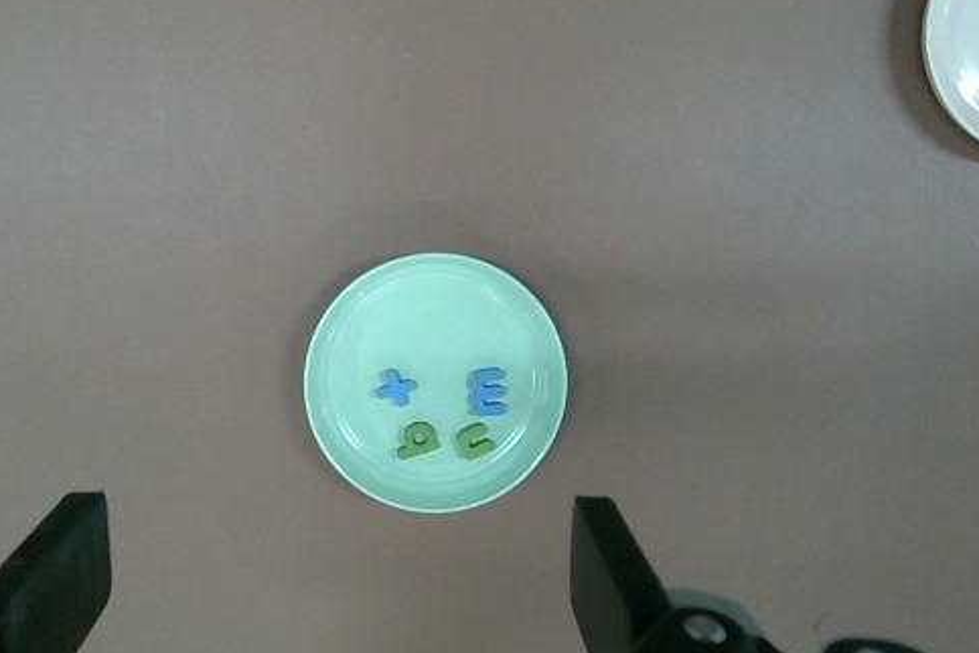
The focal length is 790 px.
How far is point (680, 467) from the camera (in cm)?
63.1
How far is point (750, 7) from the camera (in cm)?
61.3
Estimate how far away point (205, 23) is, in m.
0.603
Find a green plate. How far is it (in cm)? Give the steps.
Location: (434, 357)
Endpoints: (343, 475), (528, 290)
Apparent span = sqrt((528 - 343)^2 + (475 - 290)^2) = 262 px
Physical span ≈ 20.1 cm
Distance = focal length * physical span / apparent span = 790 * 20.1 / 262 = 60.6 cm
